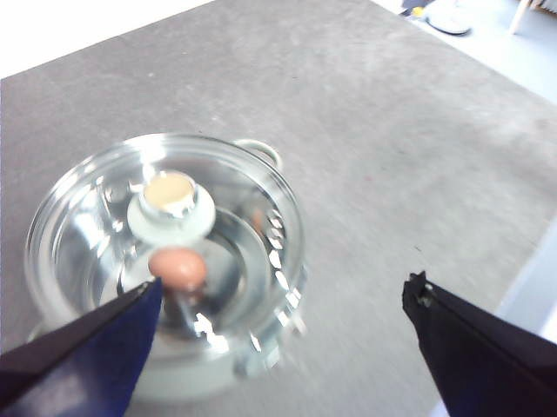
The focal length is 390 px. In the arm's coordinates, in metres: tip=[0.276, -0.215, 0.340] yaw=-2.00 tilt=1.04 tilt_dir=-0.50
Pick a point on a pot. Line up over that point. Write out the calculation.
Pot: pixel (238, 300)
Spot straight below the gripper: below the picture
Gap right in the picture ~ -0.023 m
Gap up in the picture ~ 0.137 m
Picture right, in the arm's axes = (cos(yaw), sin(yaw)) = (cos(-2.00), sin(-2.00)) = (-0.416, -0.909)
Picture up, in the arm's axes = (-sin(yaw), cos(yaw)) = (0.909, -0.416)
Move = gap right * picture right + gap up * picture up = -0.023 * (-0.416, -0.909) + 0.137 * (0.909, -0.416) = (0.134, -0.036) m
New position = tip + move = (0.276, -0.215) + (0.134, -0.036) = (0.410, -0.251) m
Length of the move = sqrt(0.134**2 + (-0.036)**2) = 0.139 m
Lined up to begin with (within 0.02 m)? 0.139 >= 0.02, so no
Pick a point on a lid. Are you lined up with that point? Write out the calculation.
Lid: pixel (165, 248)
Spot straight below the gripper: below the picture
Gap right in the picture ~ -0.081 m
Gap up in the picture ~ 0.117 m
Picture right, in the arm's axes = (cos(yaw), sin(yaw)) = (cos(-2.00), sin(-2.00)) = (-0.416, -0.909)
Picture up, in the arm's axes = (-sin(yaw), cos(yaw)) = (0.909, -0.416)
Move = gap right * picture right + gap up * picture up = -0.081 * (-0.416, -0.909) + 0.117 * (0.909, -0.416) = (0.140, 0.025) m
New position = tip + move = (0.276, -0.215) + (0.140, 0.025) = (0.416, -0.190) m
Length of the move = sqrt(0.140**2 + 0.025**2) = 0.142 m
Lined up (within 0.02 m)? 0.142 >= 0.02, so no
